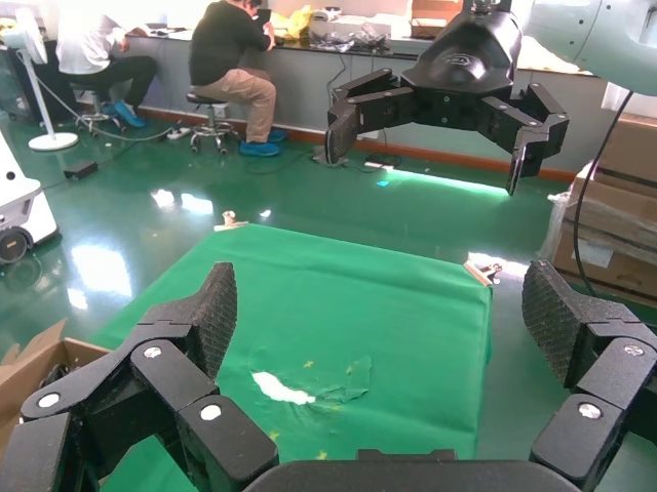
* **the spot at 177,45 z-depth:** 370cm
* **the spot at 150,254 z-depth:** 236cm
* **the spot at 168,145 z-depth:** 366cm
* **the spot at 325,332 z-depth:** 72cm
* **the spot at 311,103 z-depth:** 350cm
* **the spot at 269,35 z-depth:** 324cm
